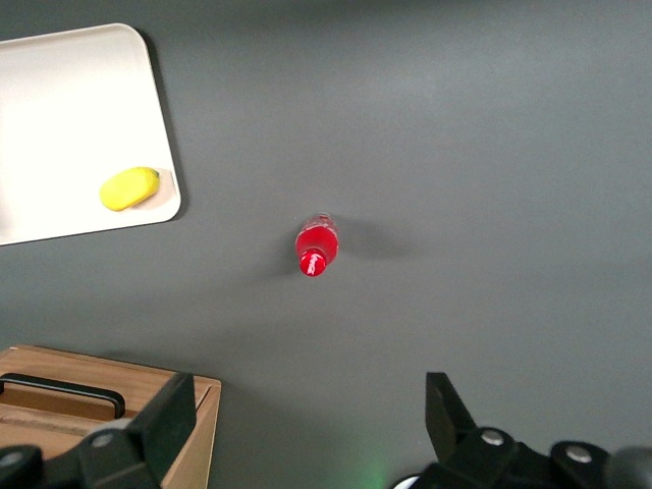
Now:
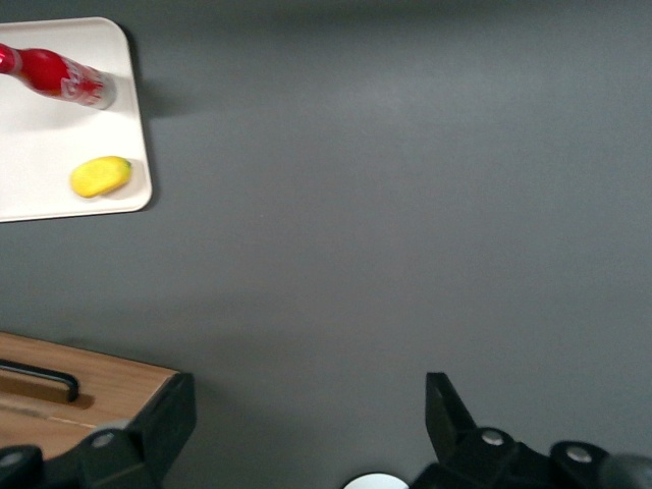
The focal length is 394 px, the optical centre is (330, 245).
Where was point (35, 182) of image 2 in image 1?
[65, 198]
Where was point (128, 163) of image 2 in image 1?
[156, 173]
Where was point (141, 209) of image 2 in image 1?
[171, 219]
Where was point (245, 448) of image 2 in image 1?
[290, 454]
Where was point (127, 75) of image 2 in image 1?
[149, 82]
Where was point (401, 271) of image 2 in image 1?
[444, 267]
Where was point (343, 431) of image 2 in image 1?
[389, 433]
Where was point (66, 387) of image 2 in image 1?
[111, 404]
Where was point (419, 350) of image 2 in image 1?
[465, 348]
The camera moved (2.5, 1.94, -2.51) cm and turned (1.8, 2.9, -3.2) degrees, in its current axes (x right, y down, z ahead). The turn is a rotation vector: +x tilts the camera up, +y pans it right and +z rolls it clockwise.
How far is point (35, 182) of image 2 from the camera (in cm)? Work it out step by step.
Same point in image 1: (65, 198)
Lens distortion: small
Corrected for the turn = (65, 198) rotated by (-1.8, -2.9, 3.2) degrees = (39, 193)
Shift in y = 193 - 182 = 11 px
Pixels from centre = 193 - 245 = -52 px
Depth = (focal length * move down - pixels from centre * move ahead) / shift = (394 * 1.94 - (-52) * (-2.51)) / 11 = (764.36 - 130.52) / 11 = 633.84 / 11 = 57.6 cm
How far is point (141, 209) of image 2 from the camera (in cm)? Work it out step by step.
Same point in image 1: (171, 219)
Lens distortion: small
Corrected for the turn = (171, 219) rotated by (-1.8, -2.9, 3.2) degrees = (149, 221)
Shift in y = 221 - 209 = 12 px
Pixels from centre = 221 - 245 = -24 px
Depth = (focal length * move down - pixels from centre * move ahead) / shift = (394 * 1.94 - (-24) * (-2.51)) / 12 = (764.36 - 60.24) / 12 = 704.12 / 12 = 58.7 cm
